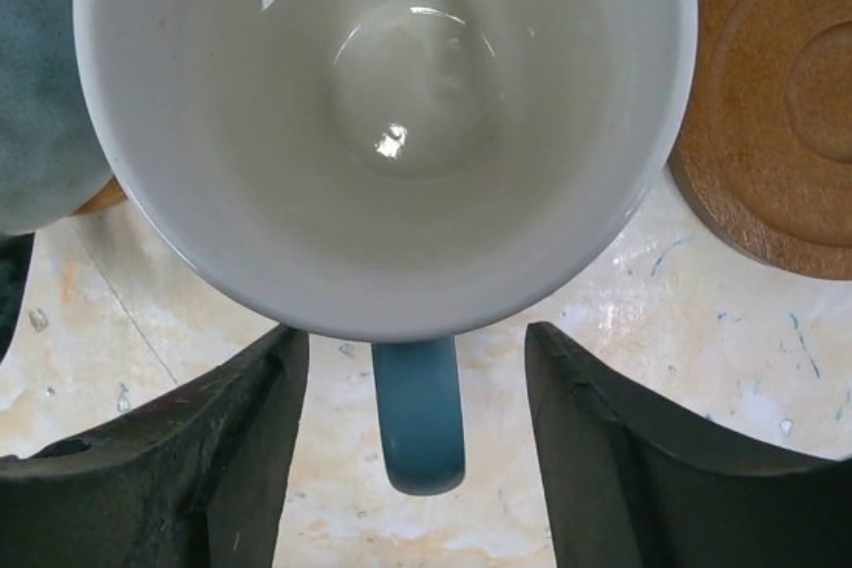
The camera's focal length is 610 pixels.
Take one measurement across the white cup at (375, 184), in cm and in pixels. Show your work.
Real size: about 7.2 cm
Endpoints: (122, 184), (647, 184)
Apparent size = 647 - 122 = 525 px
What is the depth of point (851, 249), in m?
0.181
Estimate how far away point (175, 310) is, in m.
0.198
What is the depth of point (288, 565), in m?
0.212
